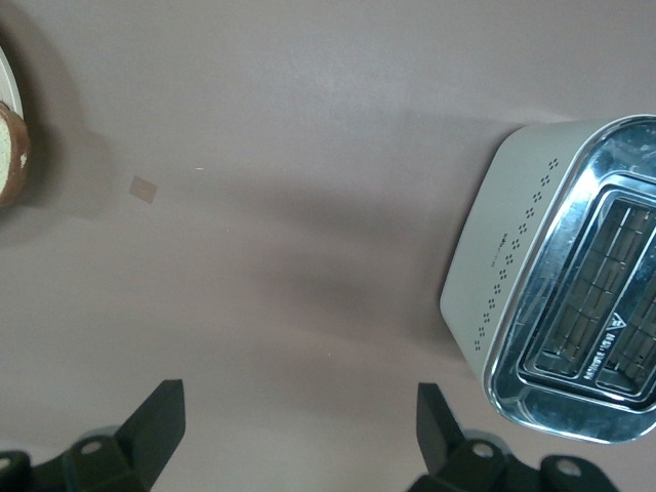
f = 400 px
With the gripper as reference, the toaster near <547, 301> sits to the right.
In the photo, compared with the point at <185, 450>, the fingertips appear higher.
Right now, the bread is 416 millimetres from the gripper tips.
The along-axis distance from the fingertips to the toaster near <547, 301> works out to 126 millimetres.
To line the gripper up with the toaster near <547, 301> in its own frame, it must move 5 millimetres up.
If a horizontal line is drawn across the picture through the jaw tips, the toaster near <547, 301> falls above it.
